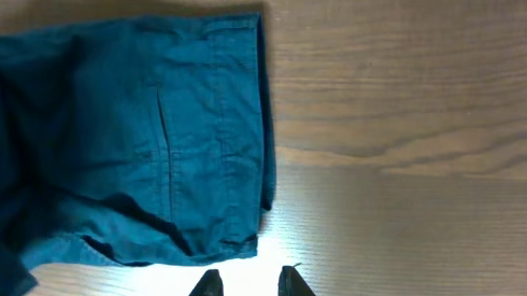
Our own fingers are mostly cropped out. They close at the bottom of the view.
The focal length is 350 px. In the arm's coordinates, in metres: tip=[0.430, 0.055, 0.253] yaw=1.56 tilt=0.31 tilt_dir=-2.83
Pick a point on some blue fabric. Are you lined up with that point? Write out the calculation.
Blue fabric: at (90, 132)
Spot straight below the gripper: (275, 166)
Error right in the image ~ -0.187 m
Error up in the image ~ 0.033 m
Image right, in the arm's axes = (cos(yaw), sin(yaw)) = (cos(1.56), sin(1.56)) = (0.011, 1.000)
Image up, in the arm's axes = (-sin(yaw), cos(yaw)) = (-1.000, 0.011)
Move = error right * image right + error up * image up = -0.187 * (0.011, 1.000) + 0.033 * (-1.000, 0.011) = (-0.035, -0.187) m
New position = tip + move = (0.430, 0.055) + (-0.035, -0.187) = (0.395, -0.132) m
Length of the move = sqrt((-0.035)**2 + (-0.187)**2) = 0.190 m
Lined up (within 0.02 m)? 0.190 >= 0.02, so no
